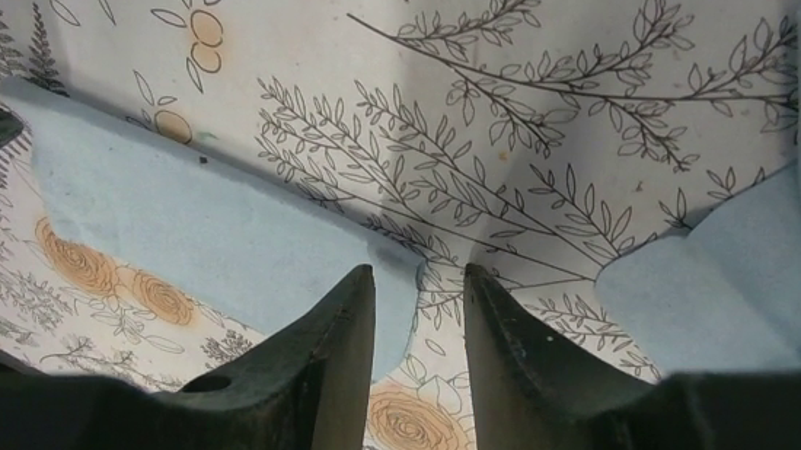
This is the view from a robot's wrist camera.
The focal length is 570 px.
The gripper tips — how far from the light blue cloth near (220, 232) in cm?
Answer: 7.0
